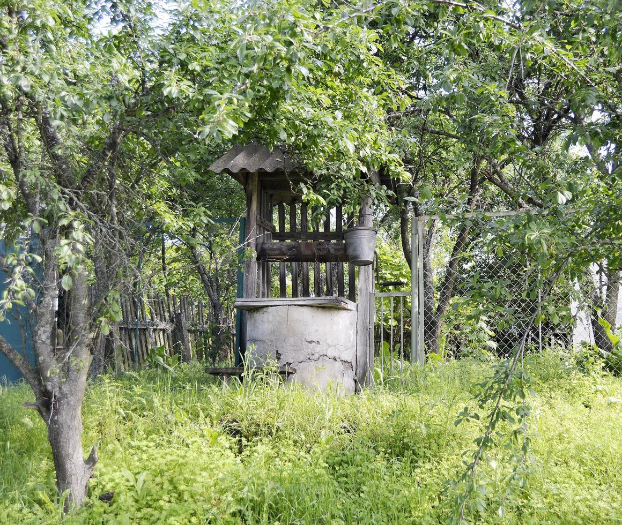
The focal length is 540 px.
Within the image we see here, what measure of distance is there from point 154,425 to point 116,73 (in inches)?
96.7

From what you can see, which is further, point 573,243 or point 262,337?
point 262,337

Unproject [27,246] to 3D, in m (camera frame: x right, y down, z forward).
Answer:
(-1.45, -0.08, 2.78)

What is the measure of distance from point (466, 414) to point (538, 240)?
93 cm

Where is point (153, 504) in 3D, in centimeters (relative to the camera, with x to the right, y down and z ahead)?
(-87, 133, 297)

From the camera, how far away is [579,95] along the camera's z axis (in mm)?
2410

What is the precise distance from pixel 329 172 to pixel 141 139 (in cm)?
180

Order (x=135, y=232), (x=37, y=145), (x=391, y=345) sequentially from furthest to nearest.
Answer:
(x=391, y=345) → (x=37, y=145) → (x=135, y=232)

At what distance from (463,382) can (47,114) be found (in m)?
4.00

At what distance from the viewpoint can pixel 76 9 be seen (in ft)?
12.0

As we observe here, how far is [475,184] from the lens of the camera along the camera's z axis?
7.80m

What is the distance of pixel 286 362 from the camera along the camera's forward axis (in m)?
4.95

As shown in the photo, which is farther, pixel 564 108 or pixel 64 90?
pixel 564 108

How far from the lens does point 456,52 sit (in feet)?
8.34

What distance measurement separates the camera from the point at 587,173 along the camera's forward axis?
8.40 ft

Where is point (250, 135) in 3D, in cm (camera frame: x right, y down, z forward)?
(-55, -114, 487)

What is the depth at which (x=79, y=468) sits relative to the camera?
3.07 m

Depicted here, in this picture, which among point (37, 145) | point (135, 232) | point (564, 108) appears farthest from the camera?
point (564, 108)

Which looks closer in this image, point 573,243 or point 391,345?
point 573,243

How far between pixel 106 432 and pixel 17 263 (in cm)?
196

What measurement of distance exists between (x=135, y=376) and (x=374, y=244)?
255cm

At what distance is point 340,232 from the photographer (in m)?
5.83

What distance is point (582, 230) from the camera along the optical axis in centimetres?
260
